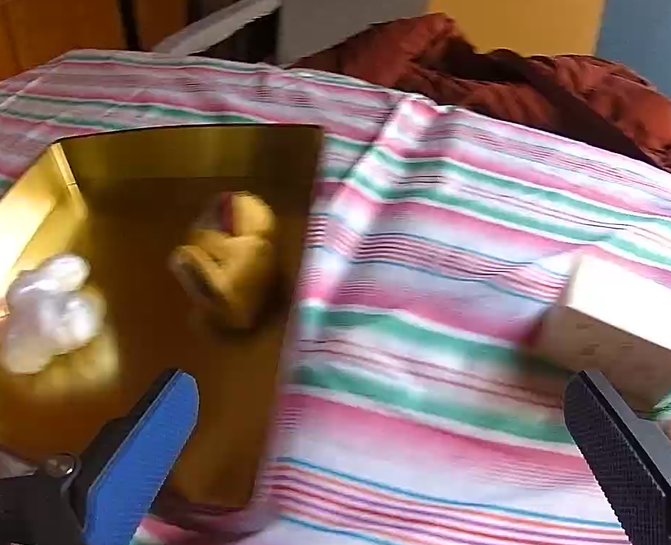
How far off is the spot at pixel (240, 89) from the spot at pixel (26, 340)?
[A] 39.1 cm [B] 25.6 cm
A
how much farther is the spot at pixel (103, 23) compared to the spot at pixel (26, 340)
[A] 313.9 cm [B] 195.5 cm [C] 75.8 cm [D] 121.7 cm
C
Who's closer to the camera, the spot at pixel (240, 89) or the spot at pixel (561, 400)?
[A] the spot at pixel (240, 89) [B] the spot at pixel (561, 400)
B
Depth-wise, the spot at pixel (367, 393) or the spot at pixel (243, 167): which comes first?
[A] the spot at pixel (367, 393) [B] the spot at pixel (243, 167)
A
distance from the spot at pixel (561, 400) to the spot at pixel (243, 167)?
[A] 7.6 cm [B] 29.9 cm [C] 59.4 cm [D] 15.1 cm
B
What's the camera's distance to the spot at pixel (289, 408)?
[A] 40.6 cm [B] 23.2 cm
B
